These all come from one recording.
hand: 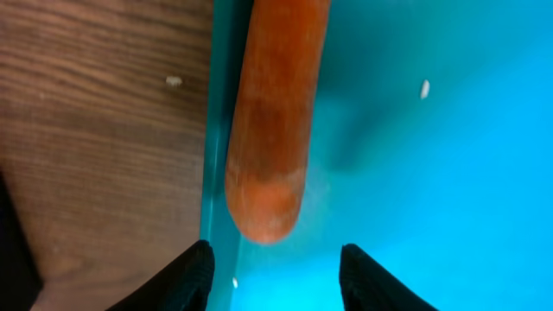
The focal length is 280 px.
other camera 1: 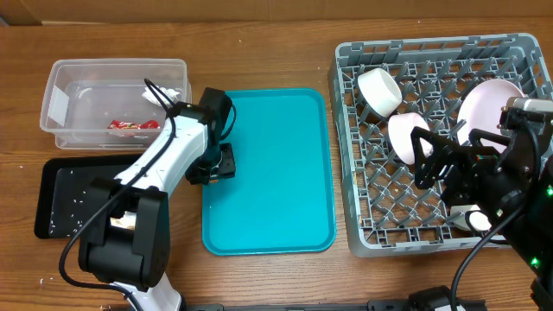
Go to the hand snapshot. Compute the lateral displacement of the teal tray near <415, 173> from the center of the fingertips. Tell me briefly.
Roughly 58 mm right for the teal tray near <415, 173>.
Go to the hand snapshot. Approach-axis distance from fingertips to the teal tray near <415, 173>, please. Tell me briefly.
Close to 31 mm.
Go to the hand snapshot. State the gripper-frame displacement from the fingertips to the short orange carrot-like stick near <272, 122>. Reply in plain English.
1 mm left, 45 mm up and 8 mm forward to reach the short orange carrot-like stick near <272, 122>.
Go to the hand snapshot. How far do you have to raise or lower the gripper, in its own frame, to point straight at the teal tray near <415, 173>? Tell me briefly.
A correction of 14 mm up.
